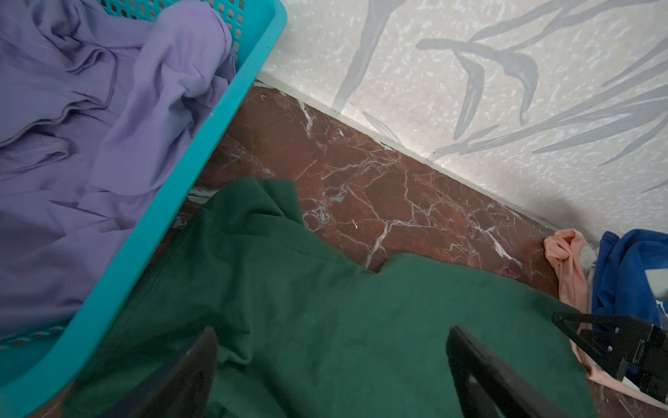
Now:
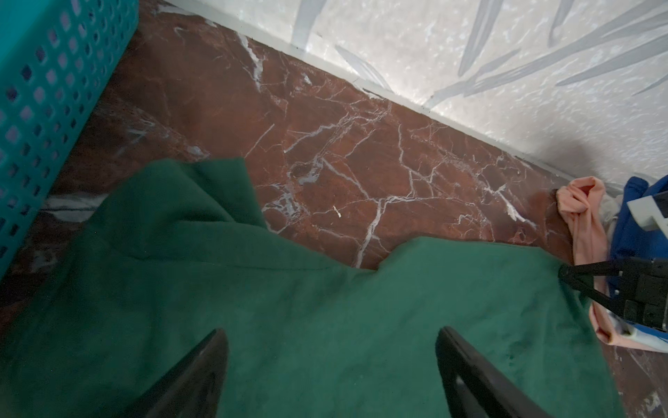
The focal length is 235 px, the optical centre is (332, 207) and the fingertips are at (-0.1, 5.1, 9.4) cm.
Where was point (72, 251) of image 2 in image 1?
[195, 220]
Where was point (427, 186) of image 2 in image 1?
[425, 217]
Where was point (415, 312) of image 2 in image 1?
[405, 309]
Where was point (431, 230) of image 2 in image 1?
[426, 250]
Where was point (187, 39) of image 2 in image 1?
[267, 103]
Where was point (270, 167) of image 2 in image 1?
[312, 187]
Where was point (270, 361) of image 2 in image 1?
[298, 314]
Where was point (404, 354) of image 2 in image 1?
[393, 339]
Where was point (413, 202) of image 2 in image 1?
[413, 227]
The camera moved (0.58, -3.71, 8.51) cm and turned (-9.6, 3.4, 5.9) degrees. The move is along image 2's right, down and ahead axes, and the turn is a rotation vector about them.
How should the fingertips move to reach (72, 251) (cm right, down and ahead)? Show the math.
In image 1: (195, 220)
Lens distortion: small
Without the rotation = (195, 220) rotated by (9.6, -3.4, -5.9) degrees = (176, 196)
Parallax in x = 176 - 72 = 104 px
Pixels from centre = 176 - 332 = -156 px
Depth = (focal length * move right - pixels from centre * move ahead) / parallax = (235 * 0.58 - (-156) * 8.51) / 104 = (136.3 - (-1327.56)) / 104 = 1463.86 / 104 = 14.1 cm
Right of the camera ≈ -15.8 cm
Down from the camera ≈ 2.5 cm
From the fingertips = (right, down, depth) - fingertips = (-15.8, 2.5, 14.1) - (-0.1, 5.1, 9.4) = (-15.7, -2.6, 4.7) cm
Between the fingers? no
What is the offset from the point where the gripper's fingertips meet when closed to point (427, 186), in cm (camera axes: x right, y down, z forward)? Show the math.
In image 1: (425, 217)
Lens distortion: small
Without the rotation = (425, 217) rotated by (9.6, -3.4, -5.9) degrees = (409, 169)
Parallax in x = 409 - 427 = -18 px
Pixels from centre = 409 - 332 = 77 px
Depth = (focal length * move right - pixels from centre * move ahead) / parallax = (235 * 0.58 - 77 * 8.51) / (-18) = (136.3 - 655.27) / (-18) = -518.97 / (-18) = 28.8 cm
Right of the camera = (x - centre x) * depth / focal length = (427 - 332) * 28.8 / 235 = 11.6 cm
Down from the camera = (y - centre y) * depth / focal length = (186 - 207) * 28.8 / 235 = -2.6 cm
From the fingertips = (right, down, depth) - fingertips = (11.6, -2.6, 28.8) - (-0.1, 5.1, 9.4) = (11.7, -7.7, 19.4) cm
Between the fingers? no
